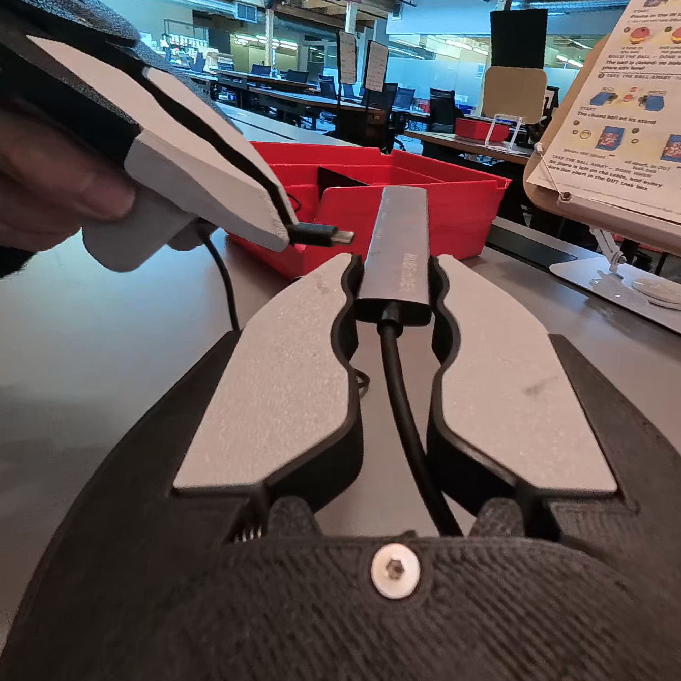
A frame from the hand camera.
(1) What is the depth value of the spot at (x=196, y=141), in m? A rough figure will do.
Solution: 0.14 m
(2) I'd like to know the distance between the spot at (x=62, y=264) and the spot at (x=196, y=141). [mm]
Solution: 307 mm
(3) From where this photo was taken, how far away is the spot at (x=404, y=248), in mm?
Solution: 134 mm
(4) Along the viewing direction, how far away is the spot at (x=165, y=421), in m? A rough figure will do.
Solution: 0.08 m
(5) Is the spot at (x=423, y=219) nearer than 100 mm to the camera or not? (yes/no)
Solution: No
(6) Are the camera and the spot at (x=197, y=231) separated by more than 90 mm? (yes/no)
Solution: Yes
